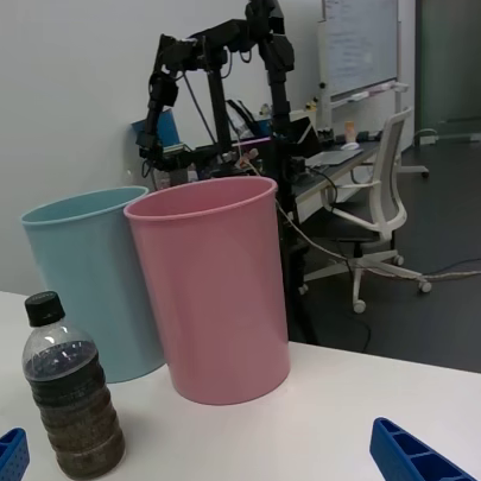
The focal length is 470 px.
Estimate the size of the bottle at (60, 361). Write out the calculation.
Real span ≈ 18.4 cm
Endpoints: (37, 293), (98, 475)
Apparent span = √((98 - 37)² + (475 - 293)²) = 192 px
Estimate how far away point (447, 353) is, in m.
1.906
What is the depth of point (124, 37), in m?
2.045
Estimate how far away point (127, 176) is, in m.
2.169
